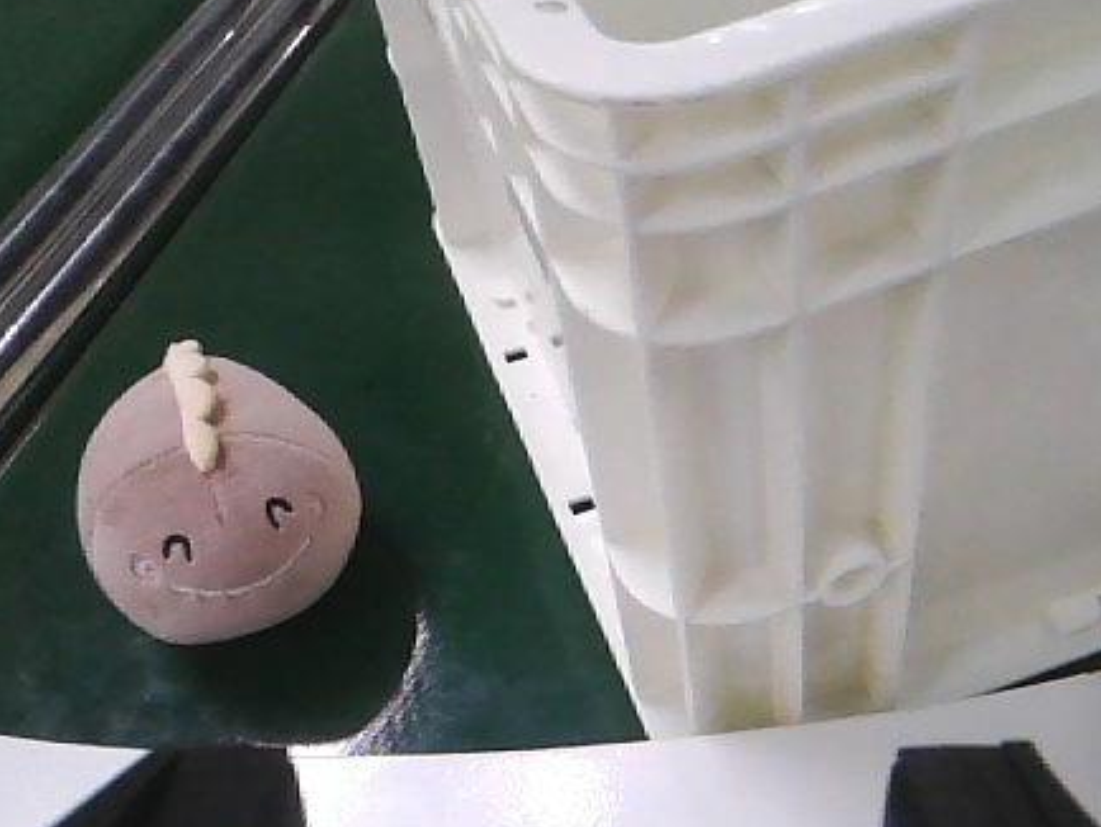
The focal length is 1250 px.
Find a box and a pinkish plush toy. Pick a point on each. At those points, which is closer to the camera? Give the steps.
Box: at (879, 290), depth ≈ 22.8 cm
Pinkish plush toy: at (214, 511), depth ≈ 35.6 cm
Comparison: 22.8 < 35.6
Answer: box
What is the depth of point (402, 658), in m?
0.394
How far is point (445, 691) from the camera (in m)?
0.385
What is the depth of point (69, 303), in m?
0.534
